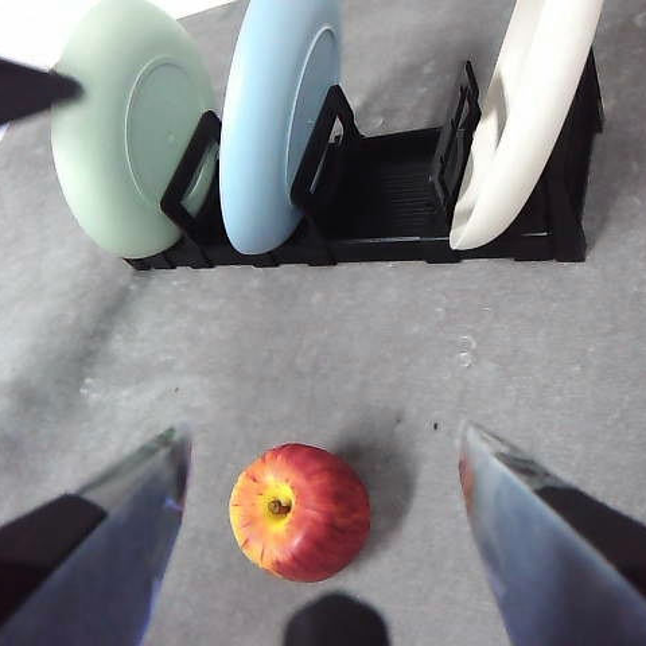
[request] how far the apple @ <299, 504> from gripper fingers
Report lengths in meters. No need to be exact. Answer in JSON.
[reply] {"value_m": 0.19}
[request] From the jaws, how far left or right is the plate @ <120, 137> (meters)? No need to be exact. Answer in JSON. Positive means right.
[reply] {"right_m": -0.14}
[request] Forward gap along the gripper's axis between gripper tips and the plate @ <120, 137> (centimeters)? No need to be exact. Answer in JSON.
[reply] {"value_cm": 33}
